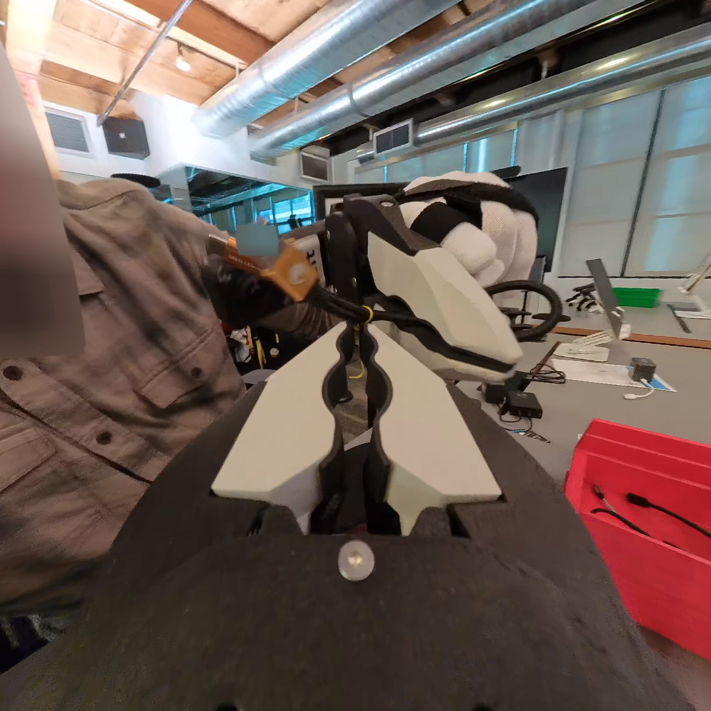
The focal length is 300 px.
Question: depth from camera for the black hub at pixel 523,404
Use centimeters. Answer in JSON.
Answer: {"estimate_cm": 74.2}

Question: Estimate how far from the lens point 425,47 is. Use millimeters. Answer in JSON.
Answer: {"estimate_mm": 2678}

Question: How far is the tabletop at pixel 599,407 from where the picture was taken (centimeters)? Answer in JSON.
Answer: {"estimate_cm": 77.4}

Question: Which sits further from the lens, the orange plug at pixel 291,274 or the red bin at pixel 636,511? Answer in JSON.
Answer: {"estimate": "red bin"}

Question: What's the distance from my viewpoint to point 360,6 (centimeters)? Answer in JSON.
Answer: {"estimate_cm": 223.1}

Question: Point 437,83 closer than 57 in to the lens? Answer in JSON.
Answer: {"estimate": false}

